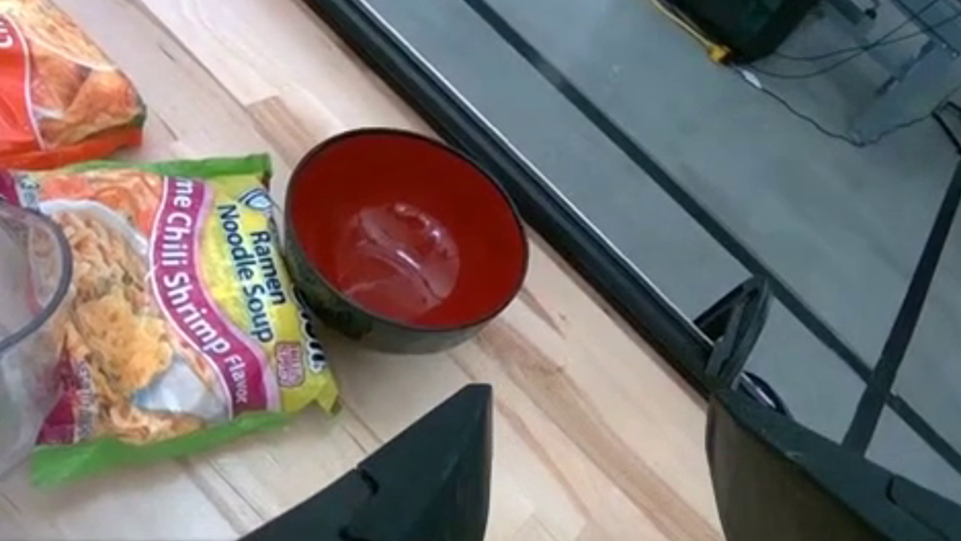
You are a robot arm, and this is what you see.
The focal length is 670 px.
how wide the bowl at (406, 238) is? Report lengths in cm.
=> 11.5
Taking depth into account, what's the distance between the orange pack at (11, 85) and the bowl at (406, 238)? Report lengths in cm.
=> 18.5
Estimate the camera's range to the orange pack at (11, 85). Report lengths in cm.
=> 29.3
